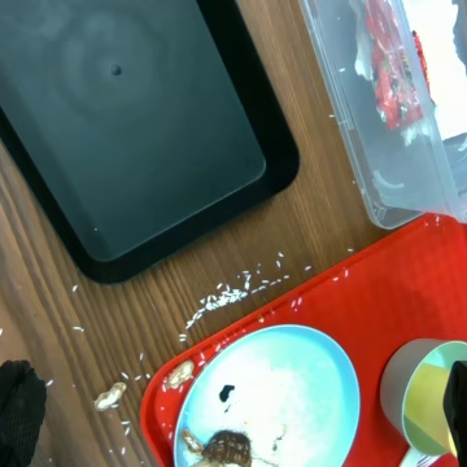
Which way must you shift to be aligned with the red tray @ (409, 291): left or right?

Right

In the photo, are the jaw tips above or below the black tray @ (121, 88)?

Below

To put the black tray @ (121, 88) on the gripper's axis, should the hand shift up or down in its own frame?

Up

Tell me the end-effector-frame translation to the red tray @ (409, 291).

Right: 7.0 inches, down: 7.1 inches, forward: 12.1 inches

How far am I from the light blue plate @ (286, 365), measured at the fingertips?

12.1 inches

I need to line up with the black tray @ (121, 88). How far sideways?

Left: 3.6 inches

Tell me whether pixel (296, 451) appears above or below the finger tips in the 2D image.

Below

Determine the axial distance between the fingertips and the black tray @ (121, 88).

10.3 inches

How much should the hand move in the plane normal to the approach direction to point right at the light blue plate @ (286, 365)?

Right: 1.5 inches, down: 8.1 inches

